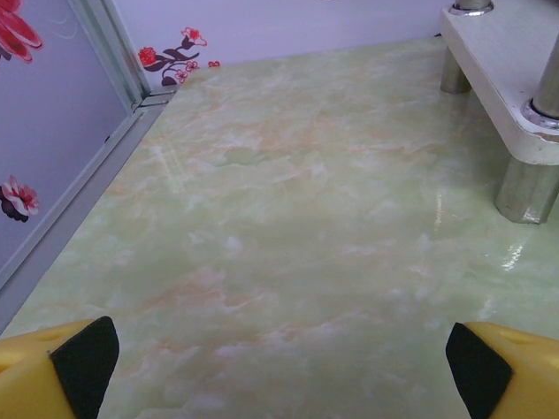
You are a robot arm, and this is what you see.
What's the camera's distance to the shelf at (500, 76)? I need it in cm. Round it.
19 cm
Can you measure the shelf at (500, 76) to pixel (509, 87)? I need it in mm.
13 mm
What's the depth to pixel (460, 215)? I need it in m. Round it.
0.21 m
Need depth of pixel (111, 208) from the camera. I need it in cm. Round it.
28 cm
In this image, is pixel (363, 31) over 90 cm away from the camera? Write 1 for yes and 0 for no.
0
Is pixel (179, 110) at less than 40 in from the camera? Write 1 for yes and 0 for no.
1
